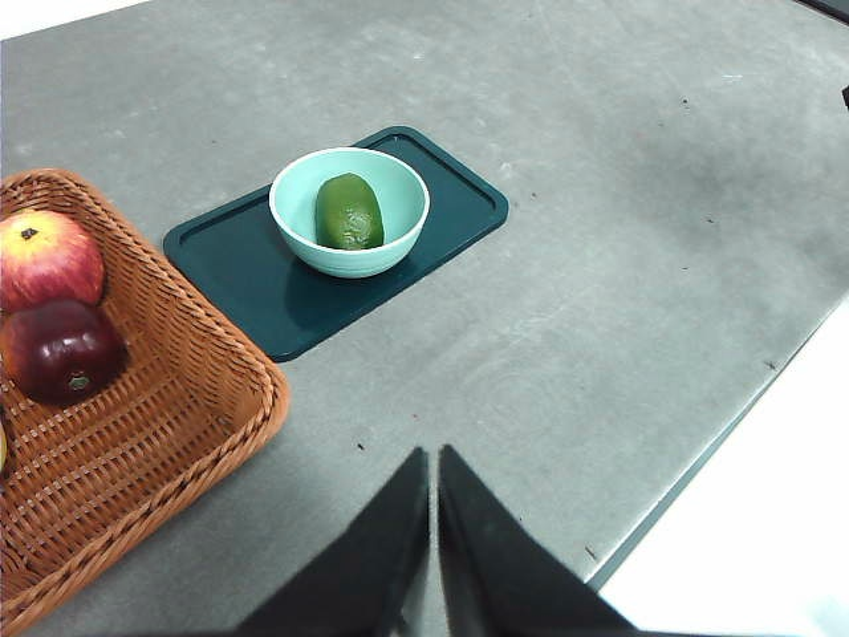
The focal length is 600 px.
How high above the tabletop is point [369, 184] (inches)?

1.7

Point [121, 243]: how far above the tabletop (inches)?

2.3

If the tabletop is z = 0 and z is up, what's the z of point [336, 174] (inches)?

1.8

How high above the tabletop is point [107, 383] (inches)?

0.7

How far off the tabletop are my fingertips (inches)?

10.1

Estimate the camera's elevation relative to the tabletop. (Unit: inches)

14.6

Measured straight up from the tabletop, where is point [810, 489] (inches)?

0.0

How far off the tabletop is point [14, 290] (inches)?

2.4

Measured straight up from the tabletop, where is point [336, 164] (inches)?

2.0

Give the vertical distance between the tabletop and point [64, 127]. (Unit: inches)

0.0

